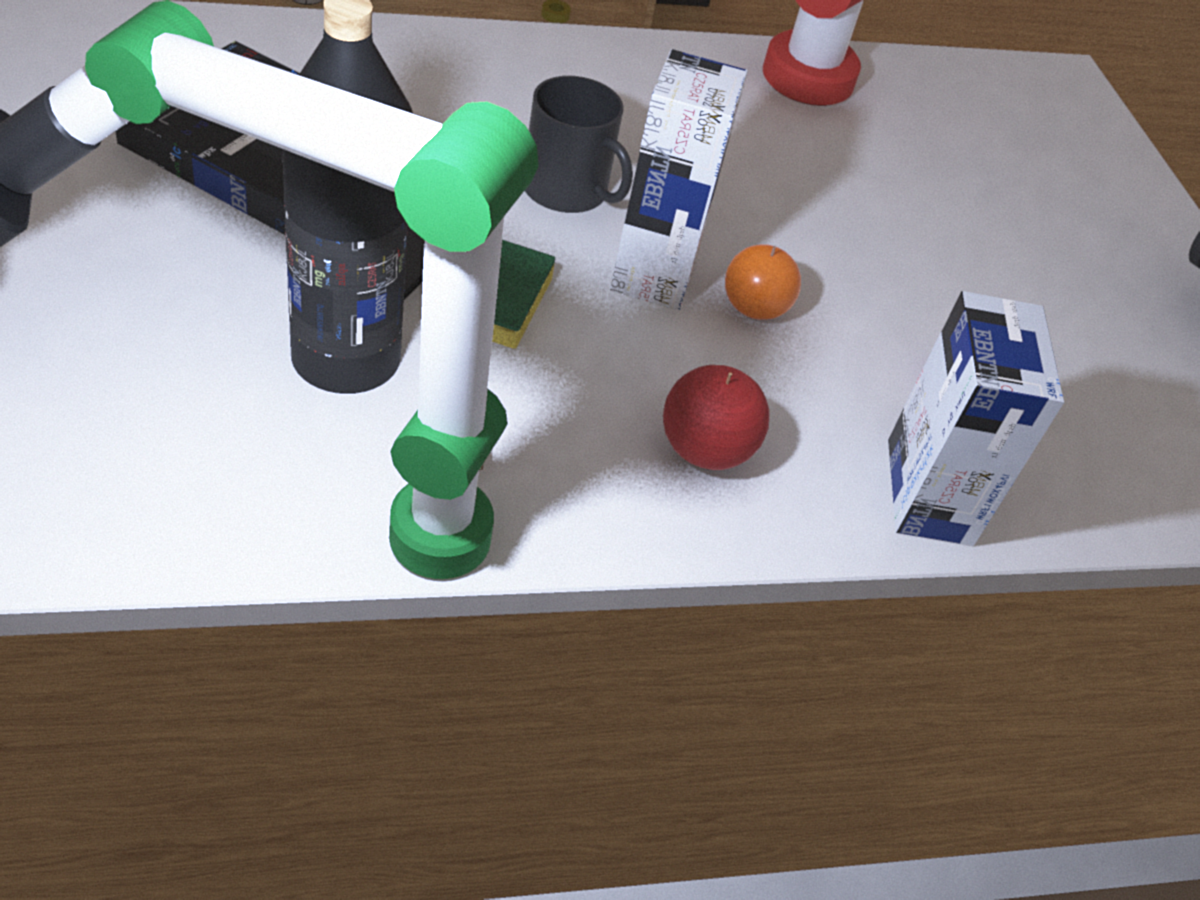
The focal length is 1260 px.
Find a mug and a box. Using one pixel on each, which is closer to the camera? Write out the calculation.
Mug: pixel (577, 149), depth: about 113.4 cm
Box: pixel (676, 176), depth: about 102.0 cm
Comparison: 102.0 < 113.4
Answer: box
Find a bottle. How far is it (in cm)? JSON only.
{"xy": [345, 231], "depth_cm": 87.2}
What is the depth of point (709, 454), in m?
0.959
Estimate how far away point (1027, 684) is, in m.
1.960
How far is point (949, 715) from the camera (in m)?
1.900
